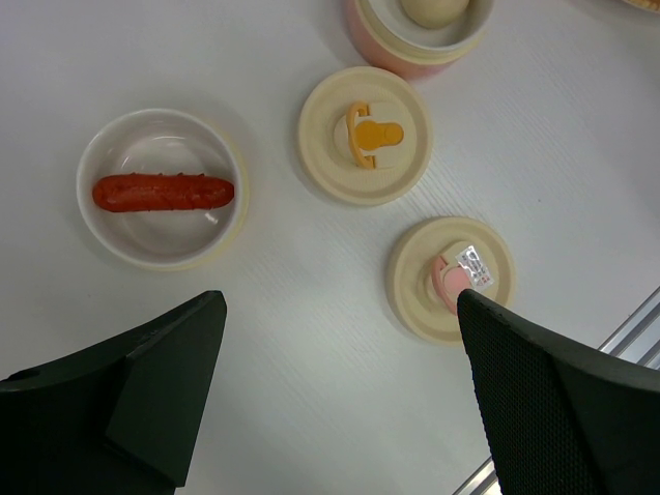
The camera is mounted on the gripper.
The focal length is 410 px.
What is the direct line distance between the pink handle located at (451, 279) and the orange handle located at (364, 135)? ~14.4 centimetres
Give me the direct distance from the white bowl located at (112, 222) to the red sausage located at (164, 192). ~4.7 centimetres
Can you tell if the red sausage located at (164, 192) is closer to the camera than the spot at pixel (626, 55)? yes
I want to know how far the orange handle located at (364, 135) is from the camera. ~33.4 centimetres
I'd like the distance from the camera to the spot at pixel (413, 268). ~35.0 centimetres
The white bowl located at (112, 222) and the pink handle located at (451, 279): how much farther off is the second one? ~5.4 centimetres
